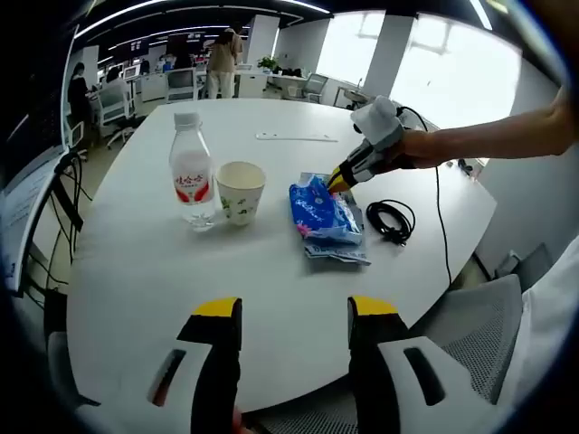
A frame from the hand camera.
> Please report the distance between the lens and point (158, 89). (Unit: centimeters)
307.4 centimeters
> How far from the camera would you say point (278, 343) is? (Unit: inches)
7.2 inches
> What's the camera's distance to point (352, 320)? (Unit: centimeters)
8.5 centimeters
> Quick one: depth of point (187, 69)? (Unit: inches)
62.0 inches
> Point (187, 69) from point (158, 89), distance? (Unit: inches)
114.5 inches
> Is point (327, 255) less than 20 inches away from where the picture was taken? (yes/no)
Yes
